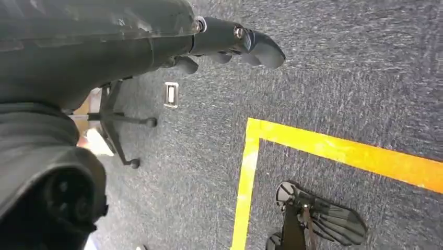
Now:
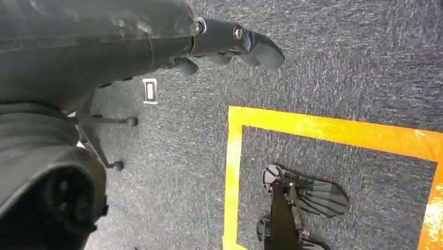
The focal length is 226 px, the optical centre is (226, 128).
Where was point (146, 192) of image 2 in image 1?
[159, 192]
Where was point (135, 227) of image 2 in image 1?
[145, 225]
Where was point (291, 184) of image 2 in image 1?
[305, 206]
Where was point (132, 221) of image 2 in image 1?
[144, 219]
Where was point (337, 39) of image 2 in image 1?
[367, 60]
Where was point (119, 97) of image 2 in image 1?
[141, 97]
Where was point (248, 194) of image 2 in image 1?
[260, 208]
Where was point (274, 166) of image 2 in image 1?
[289, 184]
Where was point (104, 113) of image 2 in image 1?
[126, 111]
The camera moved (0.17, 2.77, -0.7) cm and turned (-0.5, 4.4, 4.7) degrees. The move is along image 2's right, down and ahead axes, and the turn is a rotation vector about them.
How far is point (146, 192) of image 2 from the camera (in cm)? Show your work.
Match in image 1: (159, 192)
Lens distortion: small
With the camera's turn undone = (159, 192) rotated by (0.5, -4.4, -4.7) degrees = (145, 198)
Disparity in y = 198 - 192 = 6 px, too small to triangulate
Depth ≈ 109.1 cm
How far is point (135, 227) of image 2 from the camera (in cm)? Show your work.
Match in image 1: (145, 225)
Lens distortion: small
With the camera's turn undone = (145, 225) rotated by (0.5, -4.4, -4.7) degrees = (134, 233)
Disparity in y = 233 - 227 = 6 px, too small to triangulate
Depth ≈ 122.9 cm
